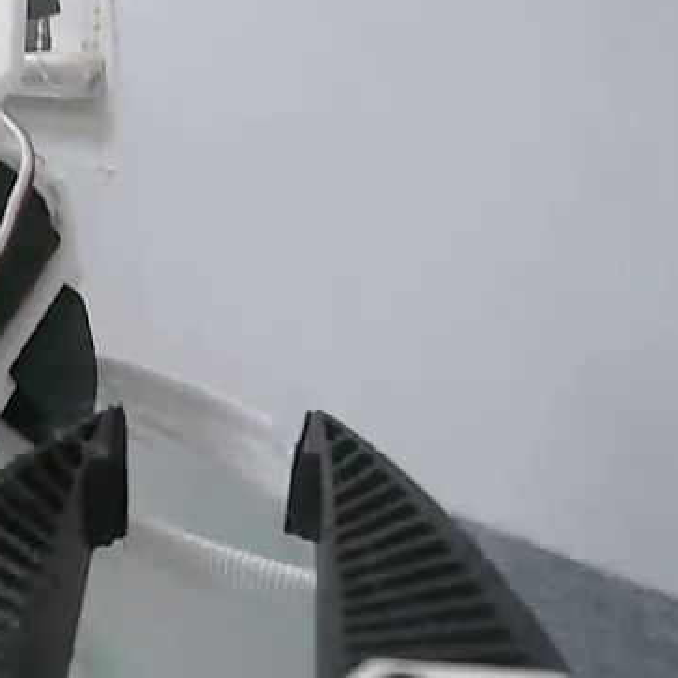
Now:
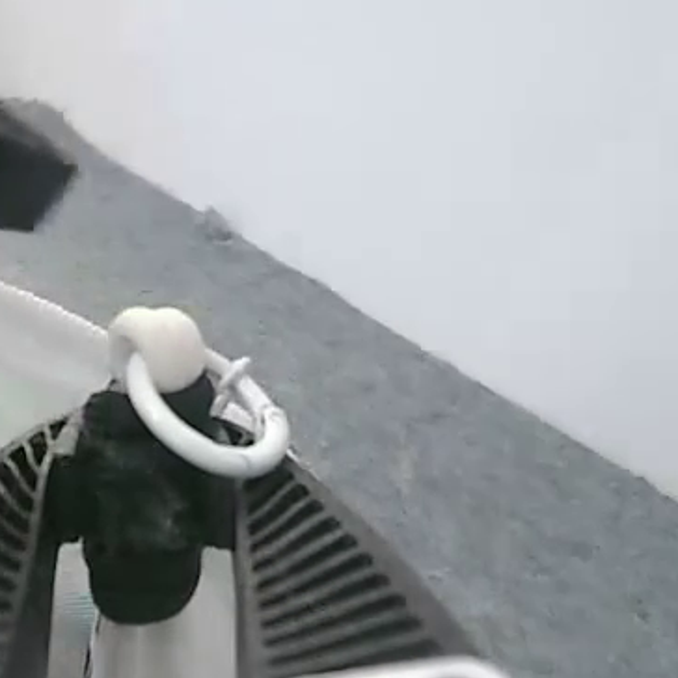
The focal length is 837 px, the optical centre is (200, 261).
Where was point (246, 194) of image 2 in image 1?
[266, 393]
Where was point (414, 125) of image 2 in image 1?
[418, 290]
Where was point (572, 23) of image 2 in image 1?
[549, 158]
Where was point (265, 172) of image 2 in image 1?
[280, 366]
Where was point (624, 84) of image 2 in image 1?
[623, 207]
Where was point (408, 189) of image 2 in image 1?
[431, 356]
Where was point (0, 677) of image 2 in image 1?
on the gripper
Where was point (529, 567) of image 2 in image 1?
out of view
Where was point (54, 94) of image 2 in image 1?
hidden
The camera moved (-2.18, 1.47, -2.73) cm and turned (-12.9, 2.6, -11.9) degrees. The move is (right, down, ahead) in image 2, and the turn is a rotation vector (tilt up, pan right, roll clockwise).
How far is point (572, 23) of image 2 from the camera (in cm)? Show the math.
In image 1: (549, 158)
Lens distortion: small
Corrected for the turn = (549, 158) rotated by (12.9, -2.6, 11.9) degrees = (553, 38)
Shift in x = 553 - 572 = -19 px
Pixels from centre = 553 - 200 = 353 px
Depth = (focal length × move right - pixels from centre × move ahead) / shift = (837 × (-2.18) - 353 × (-2.73)) / (-19) = (-1824.66 - (-963.69)) / (-19) = -860.97 / (-19) = 45.3 cm
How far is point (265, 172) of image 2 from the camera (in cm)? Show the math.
In image 1: (280, 366)
Lens distortion: small
Corrected for the turn = (280, 366) rotated by (12.9, -2.6, 11.9) degrees = (238, 188)
Shift in x = 238 - 265 = -27 px
Pixels from centre = 238 - 200 = 38 px
Depth = (focal length × move right - pixels from centre × move ahead) / shift = (837 × (-2.18) - 38 × (-2.73)) / (-27) = (-1824.66 - (-103.74)) / (-27) = -1720.92 / (-27) = 63.7 cm
